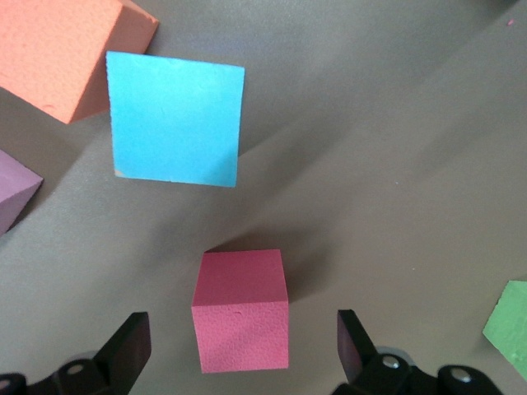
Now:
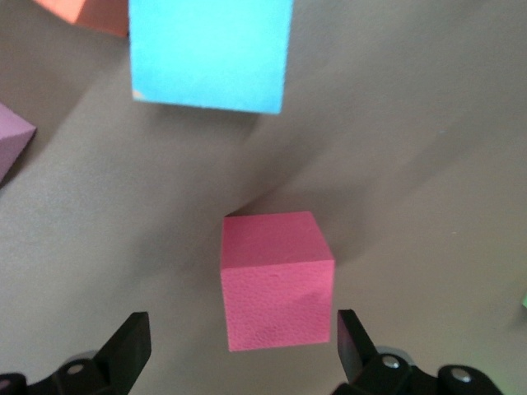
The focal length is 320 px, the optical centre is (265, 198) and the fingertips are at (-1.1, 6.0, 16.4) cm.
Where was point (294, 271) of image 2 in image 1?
[254, 310]
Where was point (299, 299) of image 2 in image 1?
[260, 332]
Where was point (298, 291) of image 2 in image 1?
[258, 326]
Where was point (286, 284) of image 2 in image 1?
[248, 319]
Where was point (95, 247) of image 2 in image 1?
[93, 275]
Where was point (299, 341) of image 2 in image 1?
[262, 366]
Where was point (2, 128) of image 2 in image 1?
[14, 182]
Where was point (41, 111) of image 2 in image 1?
[47, 165]
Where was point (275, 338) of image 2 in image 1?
[241, 363]
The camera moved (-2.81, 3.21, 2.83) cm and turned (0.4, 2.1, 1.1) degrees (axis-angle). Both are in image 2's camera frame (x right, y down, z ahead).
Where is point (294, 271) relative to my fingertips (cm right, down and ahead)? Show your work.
Same point in image 1: (254, 310)
Lens distortion: small
Without the rotation = (254, 310) rotated by (-0.4, -2.1, -1.1) degrees = (244, 313)
Parallax in x = 244 − 294 = -50 px
Pixels from centre = 244 − 265 = -21 px
Depth = (focal length × move right − pixels from centre × move ahead) ÷ parallax = (320 × (-2.81) − (-21) × 2.83) ÷ (-50) = (-899.2 − (-59.43)) ÷ (-50) = -839.77 ÷ (-50) = 16.8 cm
Right of the camera = (x − centre x) × depth ÷ focal length = (294 − 265) × 16.8 ÷ 320 = 1.5 cm
Down from the camera = (y − centre y) × depth ÷ focal length = (271 − 198) × 16.8 ÷ 320 = 3.8 cm
Offset = (right, down, depth) − fingertips = (1.5, 3.8, 16.8) − (-1.1, 6.0, 16.4) = (2.6, -2.2, 0.4) cm
If I closed now, would that point be between the fingertips? no
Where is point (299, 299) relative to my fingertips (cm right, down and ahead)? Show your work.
Same point in image 1: (260, 332)
Lens distortion: small
Without the rotation = (260, 332) rotated by (-0.4, -2.1, -1.1) degrees = (251, 335)
Parallax in x = 251 − 299 = -48 px
Pixels from centre = 251 − 265 = -14 px
Depth = (focal length × move right − pixels from centre × move ahead) ÷ parallax = (320 × (-2.81) − (-14) × 2.83) ÷ (-48) = (-899.2 − (-39.62)) ÷ (-48) = -859.58 ÷ (-48) = 17.9 cm
Right of the camera = (x − centre x) × depth ÷ focal length = (299 − 265) × 17.9 ÷ 320 = 1.9 cm
Down from the camera = (y − centre y) × depth ÷ focal length = (299 − 198) × 17.9 ÷ 320 = 5.6 cm
Offset = (right, down, depth) − fingertips = (1.9, 5.6, 17.9) − (-1.1, 6.0, 16.4) = (3.0, -0.4, 1.5) cm
If I closed now, would that point be between the fingertips? no
